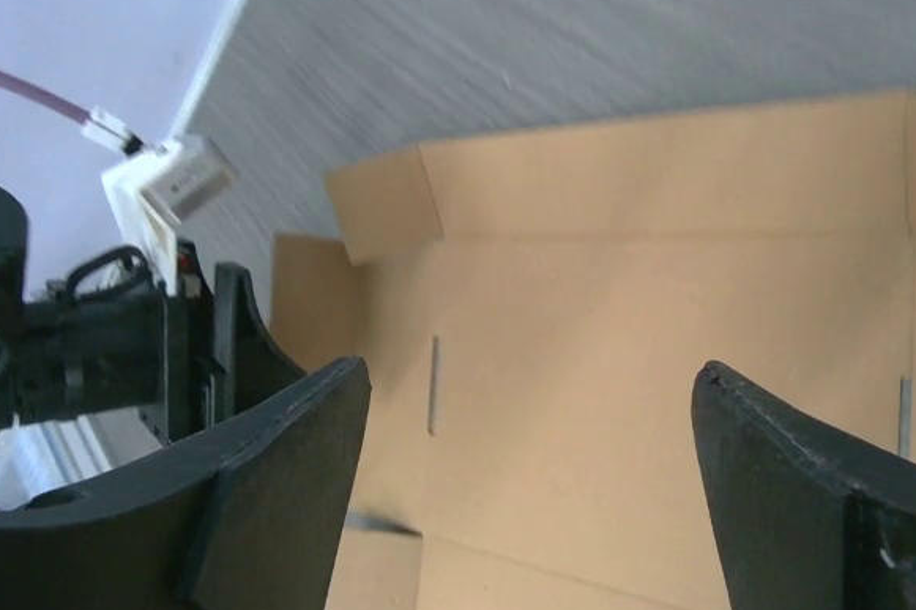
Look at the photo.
What's the lateral misalignment of the cardboard at (x=563, y=262) relative to the jaws? In millimeters, please. Roughly is fine. Reply in plain English. -> The left-right offset of the cardboard at (x=563, y=262) with respect to the end effector is 17 mm right.
How much reach is still needed along the approach axis to get level with the cardboard at (x=563, y=262)? In millimeters, please. Roughly is fine. Reply in plain English. -> Along the tool axis, the cardboard at (x=563, y=262) sits beyond the tool tip by 169 mm.
